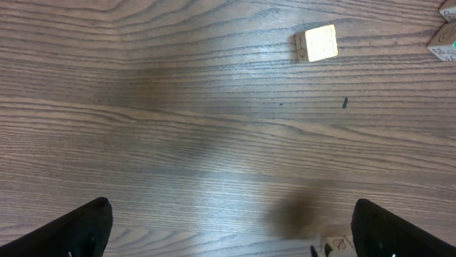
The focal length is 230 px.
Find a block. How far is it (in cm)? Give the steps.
Pixel: (315, 41)
Edge pixels: (296, 49), (335, 39)
Size in the image = √((335 − 296)² + (49 − 39)²) = 40 px
Physical size ≈ 3.9 cm
Depth = focal length × physical size ÷ size in the image = 230 × 3.9 ÷ 40 = 22.4 cm
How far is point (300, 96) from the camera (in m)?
0.27
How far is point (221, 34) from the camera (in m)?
0.25
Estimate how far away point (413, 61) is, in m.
0.27
